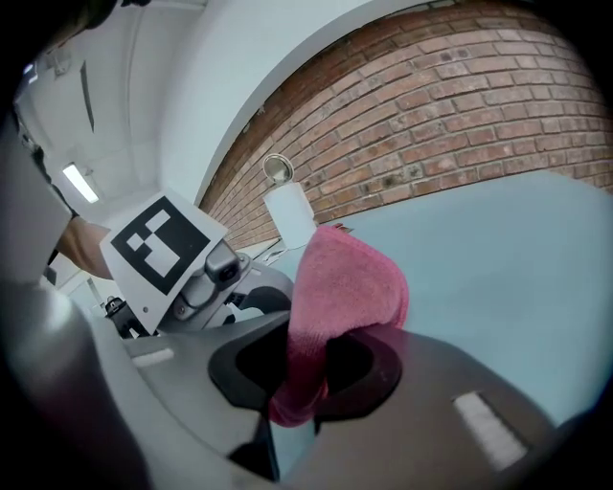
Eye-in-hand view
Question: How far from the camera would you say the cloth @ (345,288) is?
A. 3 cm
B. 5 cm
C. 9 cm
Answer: C

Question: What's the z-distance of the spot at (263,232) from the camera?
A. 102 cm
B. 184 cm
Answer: A

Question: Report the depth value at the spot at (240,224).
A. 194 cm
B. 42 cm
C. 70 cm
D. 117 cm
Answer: D

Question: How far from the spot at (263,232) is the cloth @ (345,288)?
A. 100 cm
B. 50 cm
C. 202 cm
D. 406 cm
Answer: A

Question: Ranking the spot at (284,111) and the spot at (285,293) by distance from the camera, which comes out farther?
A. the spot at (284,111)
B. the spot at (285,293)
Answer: A

